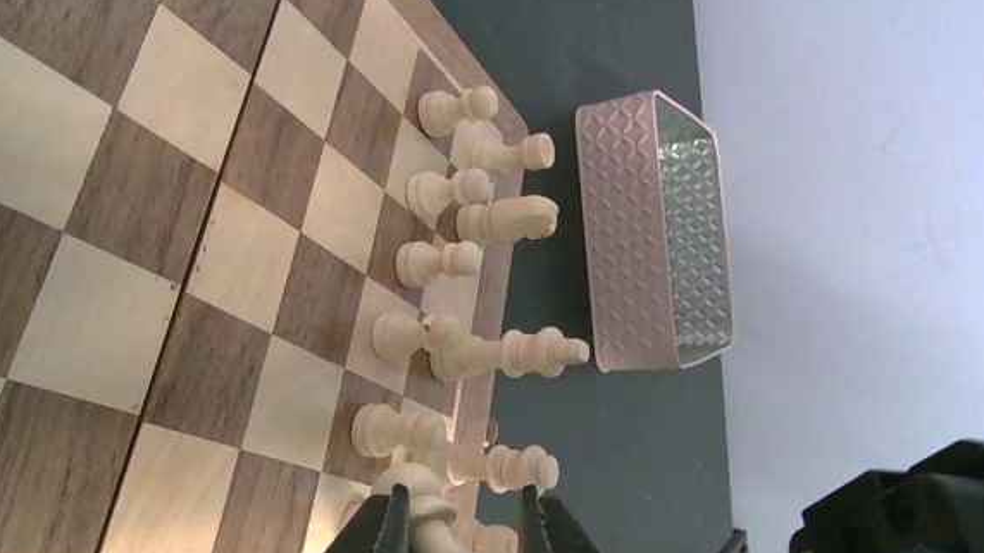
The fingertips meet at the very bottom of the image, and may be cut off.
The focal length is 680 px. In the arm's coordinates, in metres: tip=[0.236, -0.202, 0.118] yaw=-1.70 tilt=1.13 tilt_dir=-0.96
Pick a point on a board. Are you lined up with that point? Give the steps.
Board: pixel (169, 78)
Going straight down, the gripper lands at: (442, 528)
Error right in the picture ~ -0.001 m
Error up in the picture ~ 0.095 m
Picture right, in the arm's axes = (cos(yaw), sin(yaw)) = (cos(-1.70), sin(-1.70)) = (-0.129, -0.992)
Picture up, in the arm's axes = (-sin(yaw), cos(yaw)) = (0.992, -0.129)
Move = error right * picture right + error up * picture up = -0.001 * (-0.129, -0.992) + 0.095 * (0.992, -0.129) = (0.094, -0.011) m
New position = tip + move = (0.236, -0.202) + (0.094, -0.011) = (0.330, -0.213) m
Distance to move = sqrt(0.094**2 + (-0.011)**2) = 0.095 m
Lined up (within 0.02 m)? 0.095 >= 0.02, so no
